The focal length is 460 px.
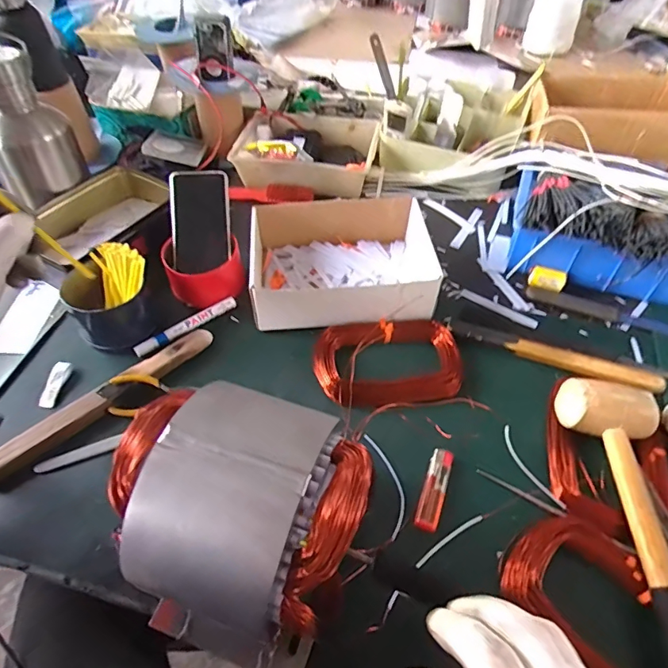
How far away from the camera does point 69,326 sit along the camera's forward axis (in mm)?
621

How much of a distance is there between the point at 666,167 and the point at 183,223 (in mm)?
777

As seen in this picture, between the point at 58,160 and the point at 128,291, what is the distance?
299 millimetres

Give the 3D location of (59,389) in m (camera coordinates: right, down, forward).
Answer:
(-0.335, 0.068, 0.559)

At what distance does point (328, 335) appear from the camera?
59.5cm

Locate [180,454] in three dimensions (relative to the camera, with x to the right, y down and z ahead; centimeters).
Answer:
(-9.8, 7.6, 29.1)

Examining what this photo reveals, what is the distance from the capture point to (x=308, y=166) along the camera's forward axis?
769mm

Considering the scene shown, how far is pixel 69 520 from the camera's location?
457 mm

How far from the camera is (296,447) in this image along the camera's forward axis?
297 mm

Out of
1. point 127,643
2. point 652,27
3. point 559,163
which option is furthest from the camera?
point 652,27

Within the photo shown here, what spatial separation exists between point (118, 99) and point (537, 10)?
1.033 metres

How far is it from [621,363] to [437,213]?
1.221 ft

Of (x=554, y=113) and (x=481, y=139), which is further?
(x=481, y=139)

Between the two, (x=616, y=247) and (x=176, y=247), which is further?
(x=176, y=247)

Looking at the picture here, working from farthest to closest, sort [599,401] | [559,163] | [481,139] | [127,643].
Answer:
[481,139] → [559,163] → [127,643] → [599,401]

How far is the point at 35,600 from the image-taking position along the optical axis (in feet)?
1.875

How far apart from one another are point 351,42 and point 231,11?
341 mm

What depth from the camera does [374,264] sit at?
2.246 feet

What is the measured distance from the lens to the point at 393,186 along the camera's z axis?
2.768 ft

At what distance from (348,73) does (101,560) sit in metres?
1.186

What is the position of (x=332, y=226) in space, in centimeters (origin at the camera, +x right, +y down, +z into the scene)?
(-0.2, -16.2, 69.1)

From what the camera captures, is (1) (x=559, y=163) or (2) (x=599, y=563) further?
(1) (x=559, y=163)

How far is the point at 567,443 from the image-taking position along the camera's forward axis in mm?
505
